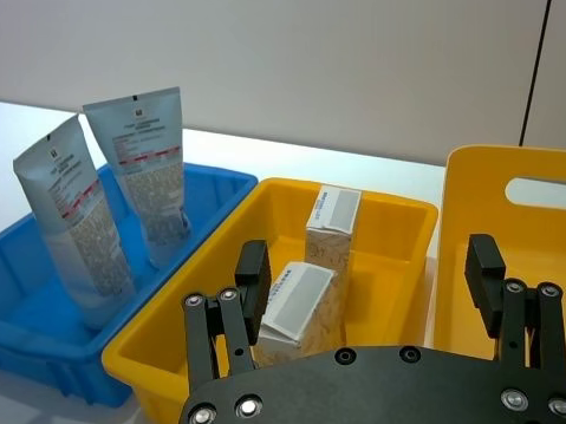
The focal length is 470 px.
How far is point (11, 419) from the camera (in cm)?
33.1
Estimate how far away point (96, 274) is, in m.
0.361
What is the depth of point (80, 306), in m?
0.376
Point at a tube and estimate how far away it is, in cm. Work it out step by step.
Pixel: (56, 173)
Opposite edges: (44, 240), (110, 212)
Span in the image = √((110 - 44)² + (240 - 212)²) = 72 px
Actual span ≈ 5.2 cm
Depth = focal length · actual span / span in the image = 470 · 5.2 / 72 = 33.9 cm
